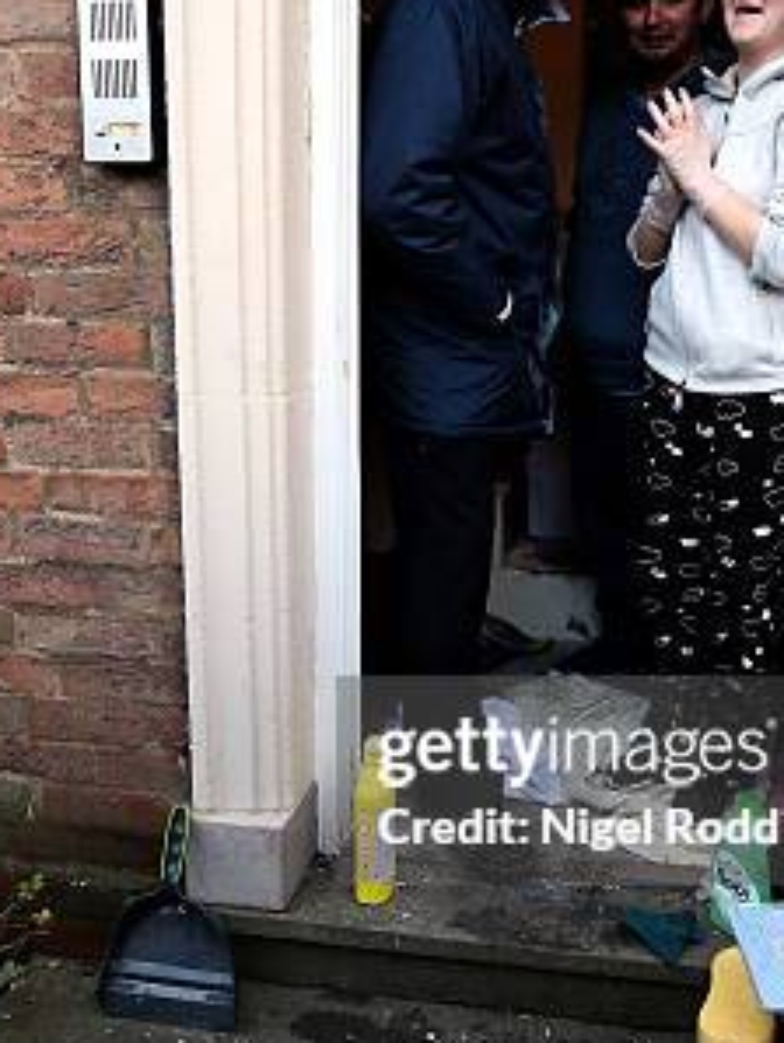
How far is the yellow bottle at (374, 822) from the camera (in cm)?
239.3
